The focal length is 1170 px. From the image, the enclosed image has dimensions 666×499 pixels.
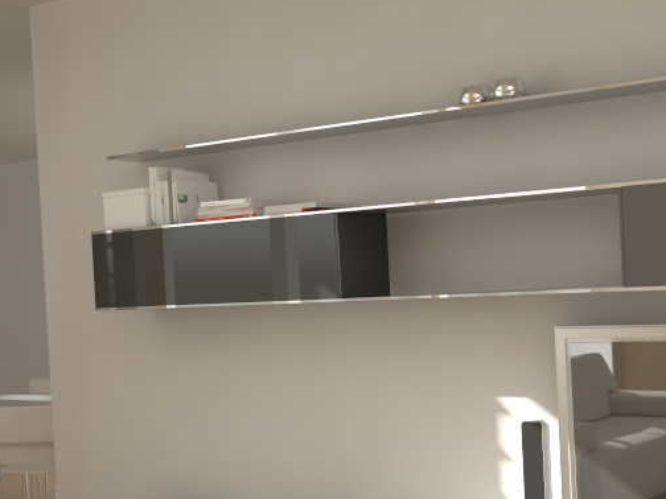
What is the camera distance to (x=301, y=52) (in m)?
4.40

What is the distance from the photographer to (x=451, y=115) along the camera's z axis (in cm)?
390

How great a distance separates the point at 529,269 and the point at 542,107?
53 cm

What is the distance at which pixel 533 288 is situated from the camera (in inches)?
151

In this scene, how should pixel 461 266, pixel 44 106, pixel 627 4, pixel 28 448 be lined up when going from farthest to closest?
pixel 28 448 → pixel 44 106 → pixel 461 266 → pixel 627 4

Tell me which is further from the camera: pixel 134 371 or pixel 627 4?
pixel 134 371

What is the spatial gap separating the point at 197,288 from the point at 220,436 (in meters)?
0.69

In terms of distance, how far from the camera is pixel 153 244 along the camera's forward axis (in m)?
4.45

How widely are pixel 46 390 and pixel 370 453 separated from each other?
16.1 feet

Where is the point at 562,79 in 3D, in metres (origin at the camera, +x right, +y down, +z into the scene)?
(0.74, -0.54, 3.77)

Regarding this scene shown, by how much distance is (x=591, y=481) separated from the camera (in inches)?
142

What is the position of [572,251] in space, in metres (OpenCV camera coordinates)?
(0.77, 0.01, 3.75)

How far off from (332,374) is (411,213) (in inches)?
27.0

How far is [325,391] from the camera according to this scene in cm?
434

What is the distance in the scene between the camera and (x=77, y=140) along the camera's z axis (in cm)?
513

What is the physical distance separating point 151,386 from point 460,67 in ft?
6.23

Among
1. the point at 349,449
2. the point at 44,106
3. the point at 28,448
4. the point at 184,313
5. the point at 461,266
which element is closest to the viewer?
the point at 461,266

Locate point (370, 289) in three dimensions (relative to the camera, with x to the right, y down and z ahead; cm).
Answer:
(13, 14, 407)

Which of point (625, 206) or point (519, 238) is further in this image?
point (519, 238)

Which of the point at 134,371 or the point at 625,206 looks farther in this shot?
the point at 134,371

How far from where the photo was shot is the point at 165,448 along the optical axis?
15.9 ft

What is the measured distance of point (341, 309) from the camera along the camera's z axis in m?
4.30

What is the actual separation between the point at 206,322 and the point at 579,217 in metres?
1.66
